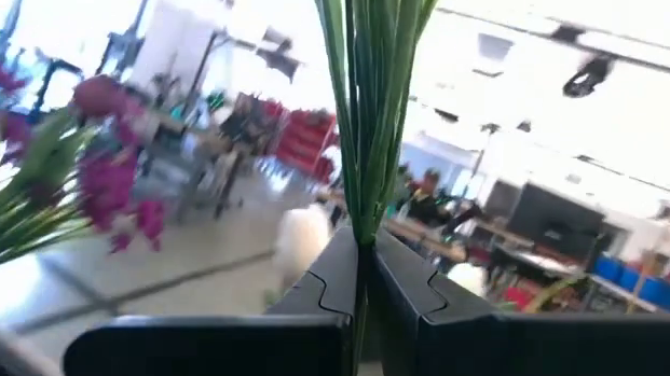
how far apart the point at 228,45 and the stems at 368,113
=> ~4.49 m
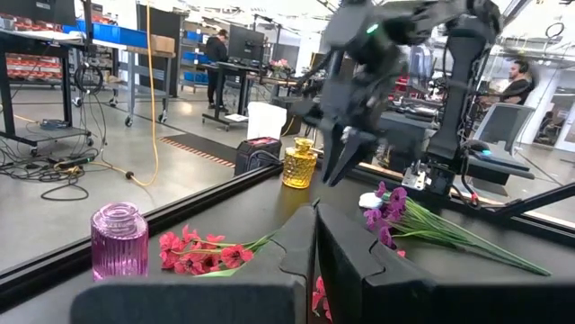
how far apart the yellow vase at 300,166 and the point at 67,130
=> ~3.19 m
